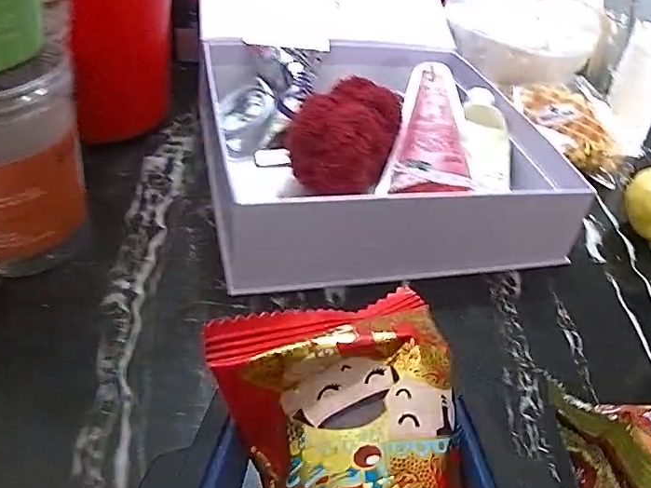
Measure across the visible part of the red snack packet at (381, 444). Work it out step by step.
Real span ≈ 3.8 cm
Opposite edges: (256, 467), (454, 432)
Span in pixels = √((454 - 256)² + (467 - 432)²) = 201 px
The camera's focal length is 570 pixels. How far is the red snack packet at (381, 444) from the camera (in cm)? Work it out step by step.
Distance from the camera = focal length × real span / span in pixels = 570 × 3.8 / 201 = 10.8 cm
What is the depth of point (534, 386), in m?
0.281
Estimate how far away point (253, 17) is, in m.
0.437
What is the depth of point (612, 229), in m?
0.409
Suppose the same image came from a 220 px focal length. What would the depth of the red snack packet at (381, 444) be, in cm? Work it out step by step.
Distance from the camera = focal length × real span / span in pixels = 220 × 3.8 / 201 = 4.2 cm
